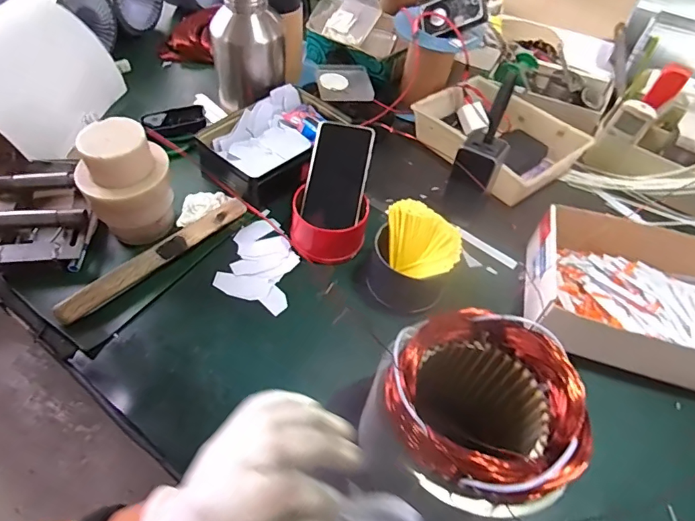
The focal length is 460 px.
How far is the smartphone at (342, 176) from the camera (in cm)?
62.3
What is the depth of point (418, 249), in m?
0.540
